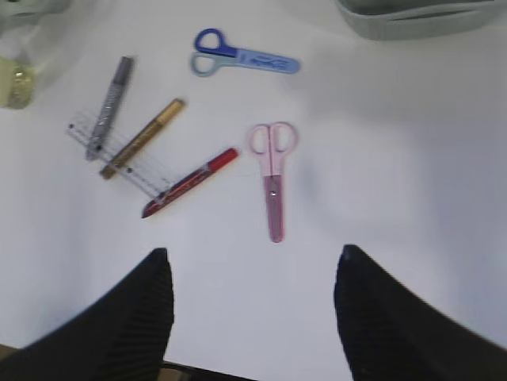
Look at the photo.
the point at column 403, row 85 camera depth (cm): 36.8
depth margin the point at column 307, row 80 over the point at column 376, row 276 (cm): 30.1
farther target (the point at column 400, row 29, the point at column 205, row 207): point at column 205, row 207
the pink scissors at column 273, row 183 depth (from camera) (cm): 40.2
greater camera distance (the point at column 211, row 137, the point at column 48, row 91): point at column 48, row 91
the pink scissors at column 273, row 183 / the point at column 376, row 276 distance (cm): 30.7
